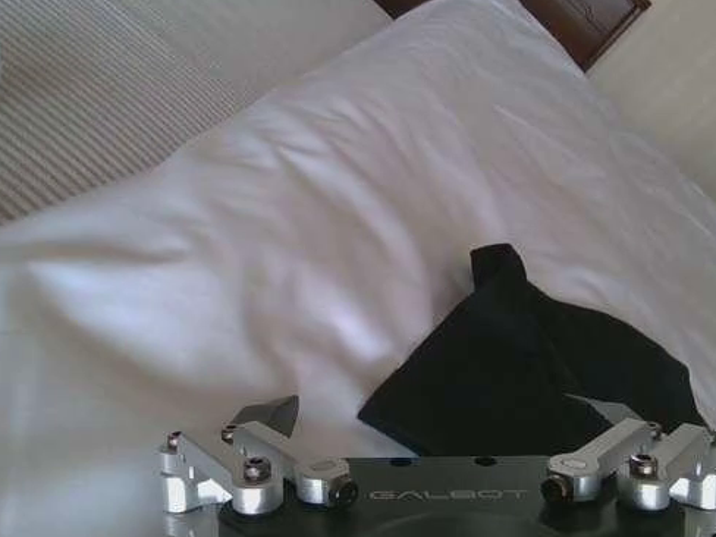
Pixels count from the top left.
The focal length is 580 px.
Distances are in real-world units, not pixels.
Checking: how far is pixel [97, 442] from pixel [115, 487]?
I'd say 0.014 metres.

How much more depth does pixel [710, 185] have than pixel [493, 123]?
Pixel [710, 185] is 2.567 metres farther back.

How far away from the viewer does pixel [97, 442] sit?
Roughly 0.170 metres from the viewpoint.

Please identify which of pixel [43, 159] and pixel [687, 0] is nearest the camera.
I'd say pixel [43, 159].

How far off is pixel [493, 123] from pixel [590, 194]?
It comes to 0.137 metres.

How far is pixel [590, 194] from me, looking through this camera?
The depth is 0.632 metres.

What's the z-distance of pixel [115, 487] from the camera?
Looks like 0.165 metres.

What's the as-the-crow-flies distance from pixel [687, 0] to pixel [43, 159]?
About 3.293 metres.

